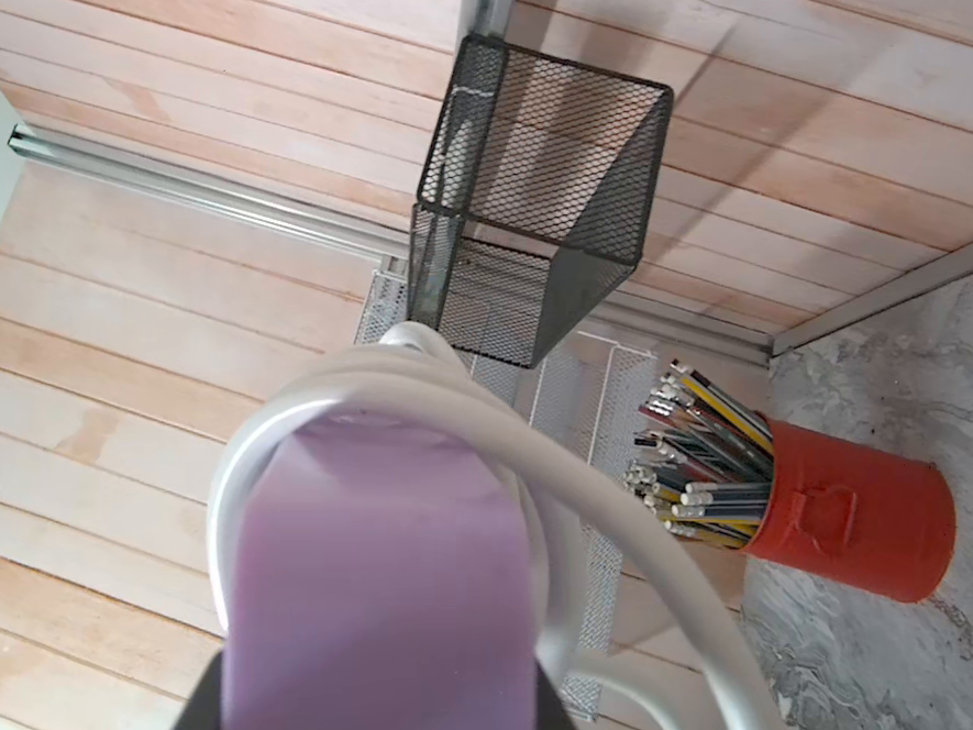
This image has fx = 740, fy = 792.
viewer distance to the red pencil cup (m): 0.475
gripper opening for the red pencil cup (m): 0.116
